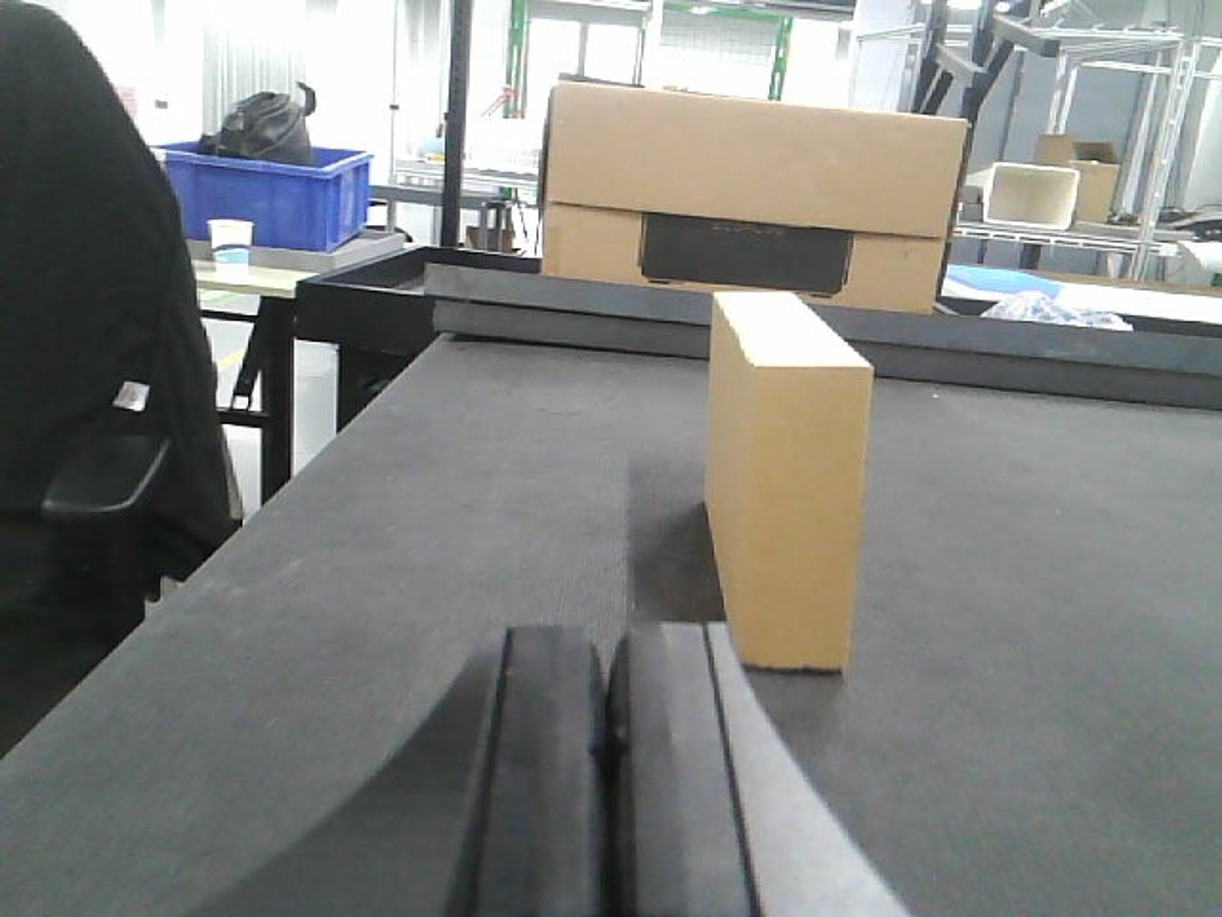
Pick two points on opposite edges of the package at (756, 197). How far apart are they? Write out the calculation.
Real span ≈ 45.9 cm
Edge pixels: (544, 177), (949, 216)
Apparent span = √((949 - 544)² + (216 - 177)²) = 407 px
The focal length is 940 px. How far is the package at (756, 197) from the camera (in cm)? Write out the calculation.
Depth = focal length · real span / apparent span = 940 · 45.9 / 407 = 106.0 cm
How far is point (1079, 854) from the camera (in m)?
0.348
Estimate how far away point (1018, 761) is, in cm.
40.2
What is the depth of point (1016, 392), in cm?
107.1
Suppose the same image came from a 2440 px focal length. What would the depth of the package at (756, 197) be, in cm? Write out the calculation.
Depth = focal length · real span / apparent span = 2440 · 45.9 / 407 = 275.2 cm
